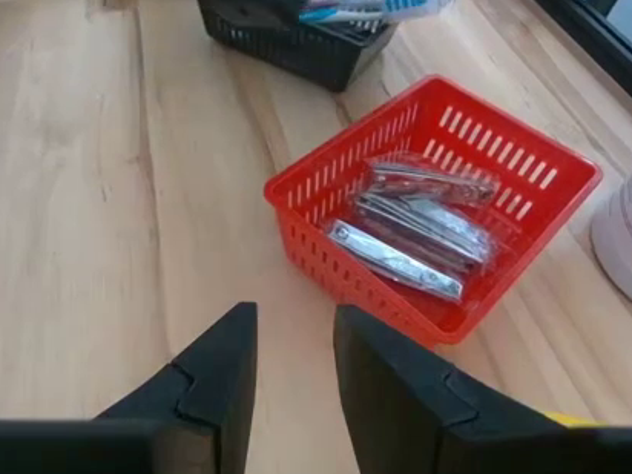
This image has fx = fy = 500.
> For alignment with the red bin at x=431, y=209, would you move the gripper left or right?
right
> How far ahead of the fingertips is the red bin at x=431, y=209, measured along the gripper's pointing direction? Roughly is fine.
about 19 centimeters
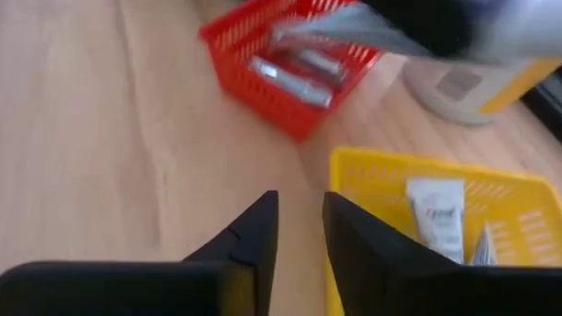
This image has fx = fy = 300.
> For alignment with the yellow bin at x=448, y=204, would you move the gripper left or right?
right
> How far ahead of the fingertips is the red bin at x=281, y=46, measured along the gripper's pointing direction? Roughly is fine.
about 20 centimeters
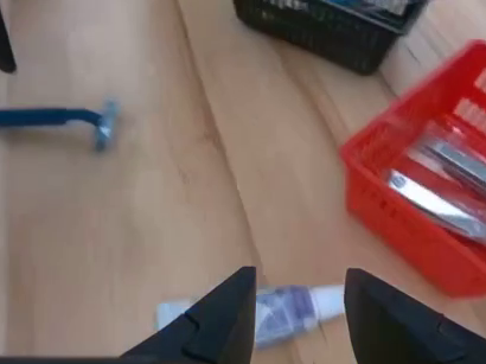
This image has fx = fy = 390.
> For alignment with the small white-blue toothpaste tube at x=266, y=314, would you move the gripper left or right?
left
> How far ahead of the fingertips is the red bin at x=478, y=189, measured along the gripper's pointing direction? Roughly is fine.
about 15 centimeters
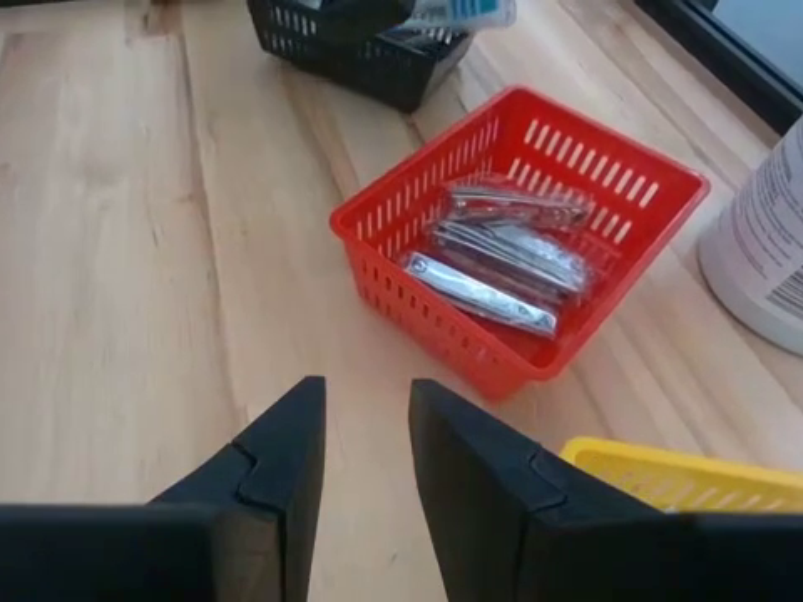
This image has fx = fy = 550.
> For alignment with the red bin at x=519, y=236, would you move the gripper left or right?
right
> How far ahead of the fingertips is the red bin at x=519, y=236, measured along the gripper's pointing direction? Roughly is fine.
about 19 centimeters
